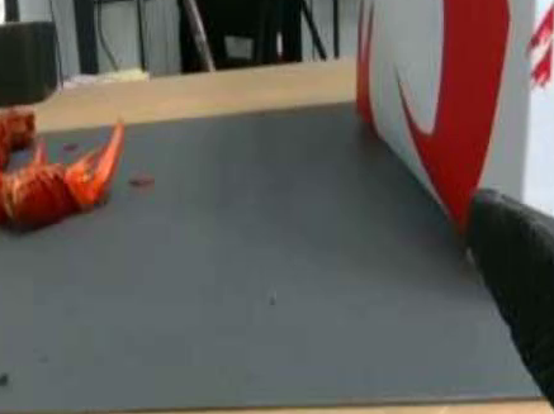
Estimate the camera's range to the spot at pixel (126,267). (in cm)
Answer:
31.2 centimetres
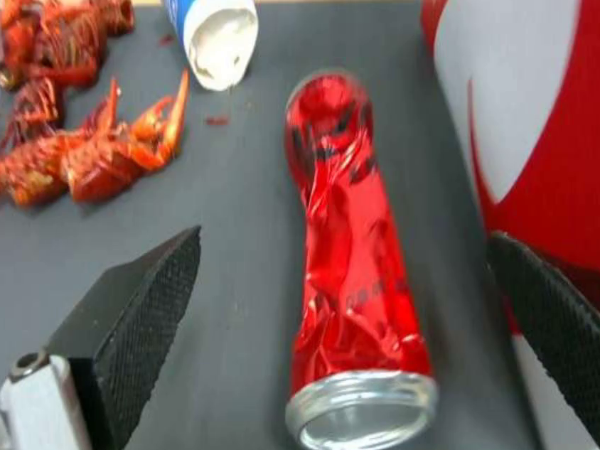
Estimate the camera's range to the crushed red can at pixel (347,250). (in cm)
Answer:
12.8 centimetres
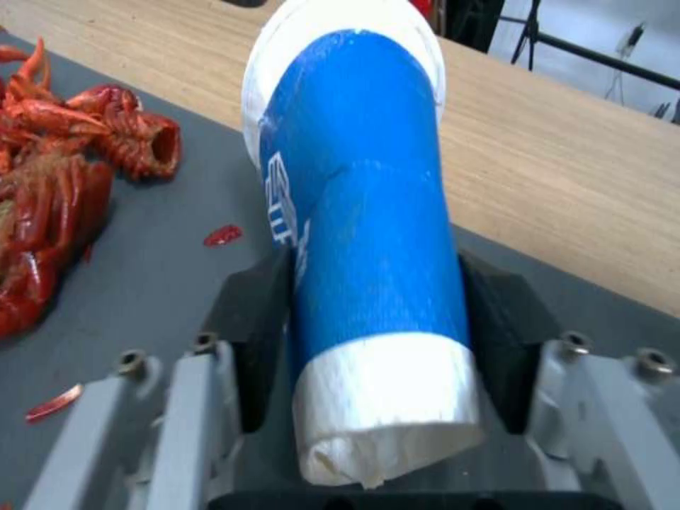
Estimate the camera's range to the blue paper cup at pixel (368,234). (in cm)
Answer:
9.6 centimetres
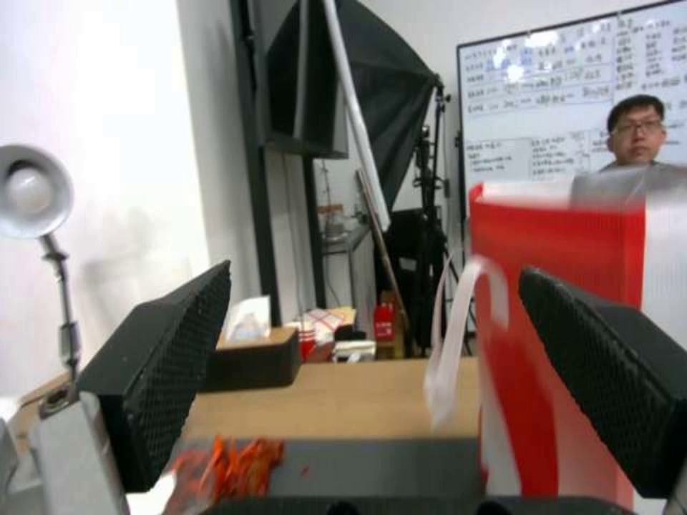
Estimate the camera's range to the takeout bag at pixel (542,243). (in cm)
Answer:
19.7 centimetres
